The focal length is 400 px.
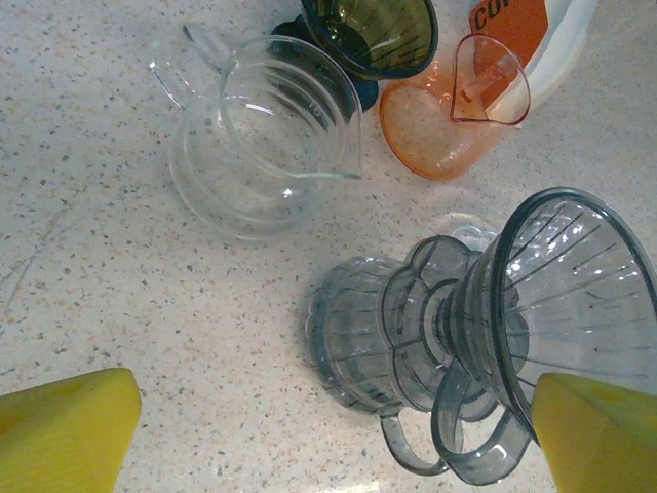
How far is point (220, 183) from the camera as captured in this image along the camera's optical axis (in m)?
0.274

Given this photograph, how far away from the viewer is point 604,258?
0.581ft

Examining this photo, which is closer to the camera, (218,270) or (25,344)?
(25,344)

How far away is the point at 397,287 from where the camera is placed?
0.200 meters

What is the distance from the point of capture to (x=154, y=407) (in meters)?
0.230

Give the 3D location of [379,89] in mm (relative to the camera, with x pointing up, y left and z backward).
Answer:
(139, -45, -354)

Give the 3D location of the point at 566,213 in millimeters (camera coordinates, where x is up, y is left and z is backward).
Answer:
(14, -99, -165)

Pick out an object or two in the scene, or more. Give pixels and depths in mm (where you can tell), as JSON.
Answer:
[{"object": "dark green dripper", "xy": [375, 31], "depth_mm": 305}, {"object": "matching grey server", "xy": [380, 340], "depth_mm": 208}, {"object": "clear glass pitcher", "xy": [258, 144]}, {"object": "orange cup", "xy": [447, 117]}]

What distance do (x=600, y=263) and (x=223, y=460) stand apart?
23.1cm

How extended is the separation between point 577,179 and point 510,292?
0.340 m

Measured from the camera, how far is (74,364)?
0.218 m

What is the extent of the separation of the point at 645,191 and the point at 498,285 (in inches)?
21.28

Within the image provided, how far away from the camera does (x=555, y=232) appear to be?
17.4 cm

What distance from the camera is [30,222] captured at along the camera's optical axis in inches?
8.74

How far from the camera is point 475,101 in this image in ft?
1.193

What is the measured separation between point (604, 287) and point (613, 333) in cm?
2.1

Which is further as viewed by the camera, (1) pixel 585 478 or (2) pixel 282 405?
(2) pixel 282 405

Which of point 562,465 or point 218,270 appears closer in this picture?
point 562,465
